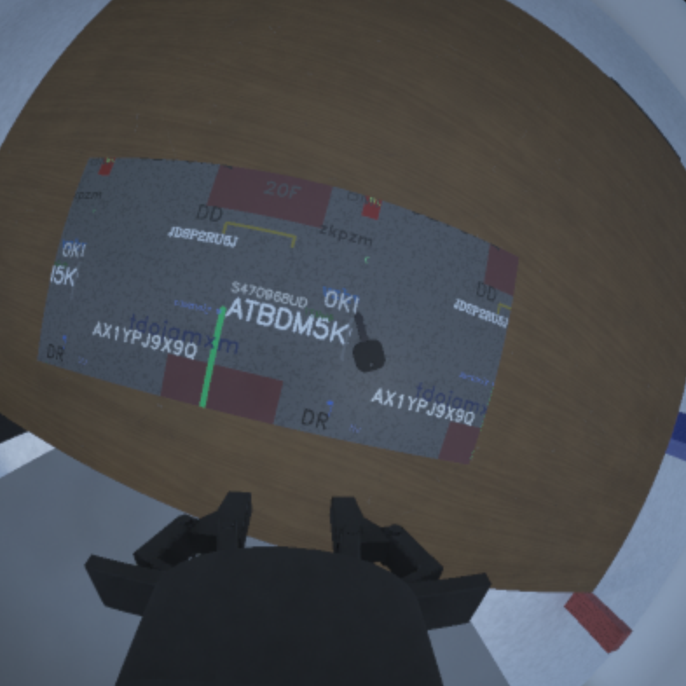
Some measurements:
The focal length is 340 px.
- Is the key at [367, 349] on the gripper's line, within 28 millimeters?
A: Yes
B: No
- B
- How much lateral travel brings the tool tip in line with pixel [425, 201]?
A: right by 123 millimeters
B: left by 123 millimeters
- A
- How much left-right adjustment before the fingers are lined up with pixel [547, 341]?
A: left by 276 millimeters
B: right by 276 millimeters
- B
